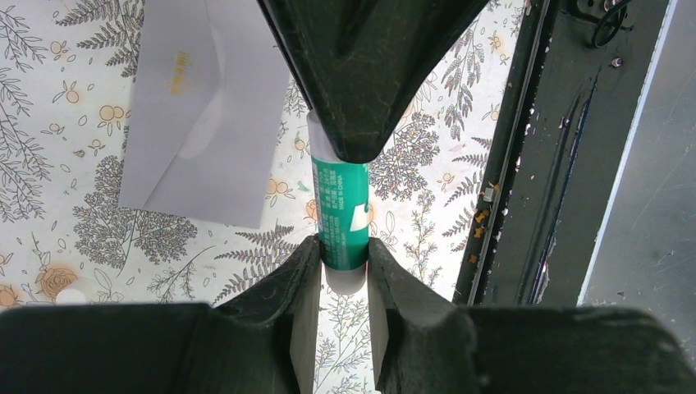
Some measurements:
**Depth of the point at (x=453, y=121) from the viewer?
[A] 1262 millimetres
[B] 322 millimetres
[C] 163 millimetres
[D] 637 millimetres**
[B] 322 millimetres

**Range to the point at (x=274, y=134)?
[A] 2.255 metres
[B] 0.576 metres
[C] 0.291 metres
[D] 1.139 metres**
[C] 0.291 metres

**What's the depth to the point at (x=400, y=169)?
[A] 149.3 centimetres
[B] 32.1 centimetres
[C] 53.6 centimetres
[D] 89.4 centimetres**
[B] 32.1 centimetres

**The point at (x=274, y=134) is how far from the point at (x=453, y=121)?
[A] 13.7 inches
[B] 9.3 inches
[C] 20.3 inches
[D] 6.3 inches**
[D] 6.3 inches

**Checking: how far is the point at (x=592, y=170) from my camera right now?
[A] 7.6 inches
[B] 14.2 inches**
[B] 14.2 inches

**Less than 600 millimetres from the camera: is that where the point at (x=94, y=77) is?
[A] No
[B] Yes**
[B] Yes

